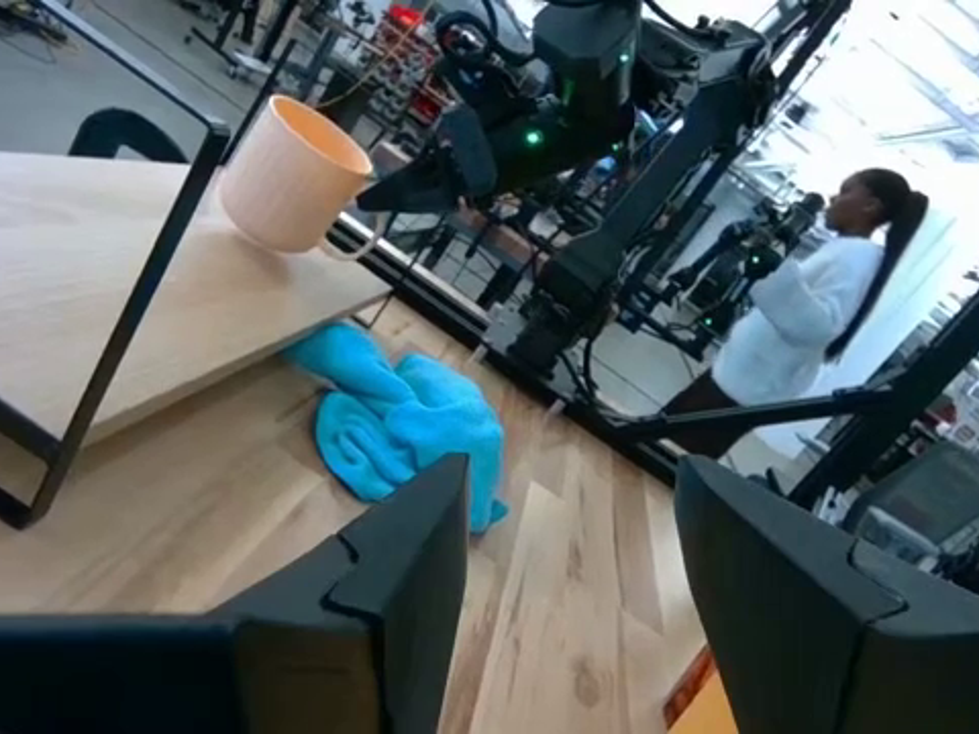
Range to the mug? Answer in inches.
18.7 inches.
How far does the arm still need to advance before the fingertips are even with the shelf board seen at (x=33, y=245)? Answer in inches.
9.3 inches.
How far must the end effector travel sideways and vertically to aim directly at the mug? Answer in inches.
Left: 7.1 inches, then up: 1.2 inches.
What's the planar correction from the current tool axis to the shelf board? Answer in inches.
Left: 10.2 inches, then up: 0.1 inches.
